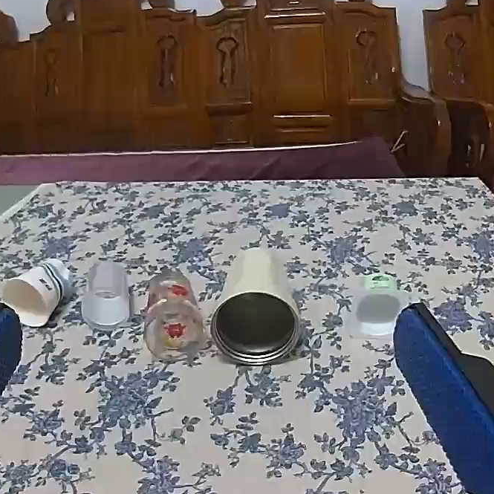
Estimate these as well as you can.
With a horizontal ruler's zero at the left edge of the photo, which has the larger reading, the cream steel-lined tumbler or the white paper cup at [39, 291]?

the cream steel-lined tumbler

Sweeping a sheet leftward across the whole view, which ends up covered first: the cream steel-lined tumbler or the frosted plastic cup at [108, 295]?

the cream steel-lined tumbler

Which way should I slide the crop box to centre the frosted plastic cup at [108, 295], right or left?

left

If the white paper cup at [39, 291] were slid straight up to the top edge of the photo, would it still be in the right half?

no

